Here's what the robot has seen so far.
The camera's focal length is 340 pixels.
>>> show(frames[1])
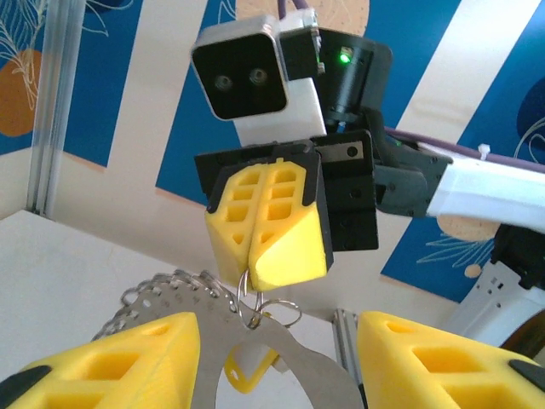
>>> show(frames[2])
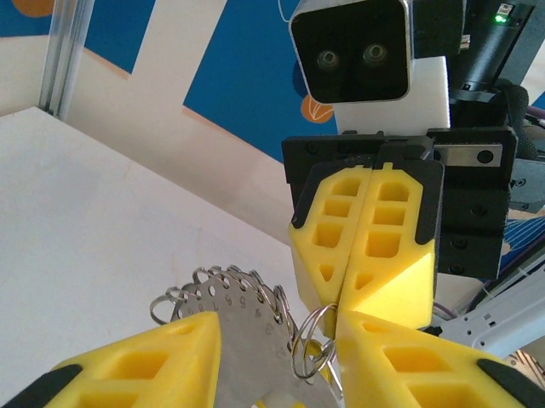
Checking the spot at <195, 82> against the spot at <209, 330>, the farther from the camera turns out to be the spot at <195, 82>.
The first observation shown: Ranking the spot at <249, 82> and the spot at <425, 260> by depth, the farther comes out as the spot at <425, 260>.
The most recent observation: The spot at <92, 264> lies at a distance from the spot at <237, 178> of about 34.8 cm.
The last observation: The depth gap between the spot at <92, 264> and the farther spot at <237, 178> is 27.9 cm.
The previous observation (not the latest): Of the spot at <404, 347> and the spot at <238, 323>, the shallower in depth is the spot at <404, 347>.
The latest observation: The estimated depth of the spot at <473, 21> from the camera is 17.1 cm.
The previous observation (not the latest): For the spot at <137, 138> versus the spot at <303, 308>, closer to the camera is the spot at <137, 138>.
